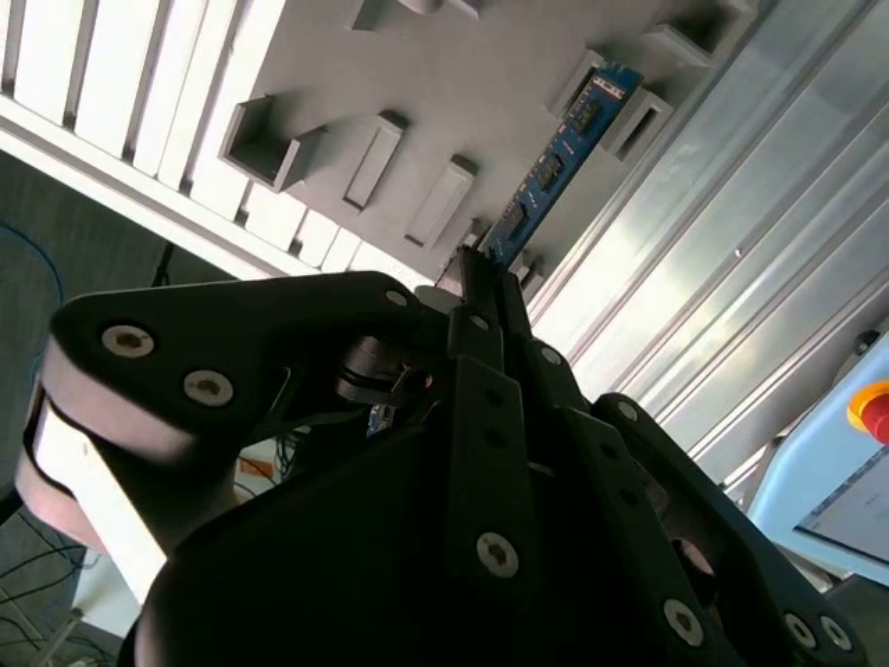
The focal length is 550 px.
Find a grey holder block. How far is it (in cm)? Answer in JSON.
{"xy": [275, 163], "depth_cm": 31.7}
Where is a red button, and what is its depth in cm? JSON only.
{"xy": [875, 416], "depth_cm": 30.8}
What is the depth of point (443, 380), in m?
0.103
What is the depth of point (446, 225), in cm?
33.4
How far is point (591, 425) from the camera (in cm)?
10.2
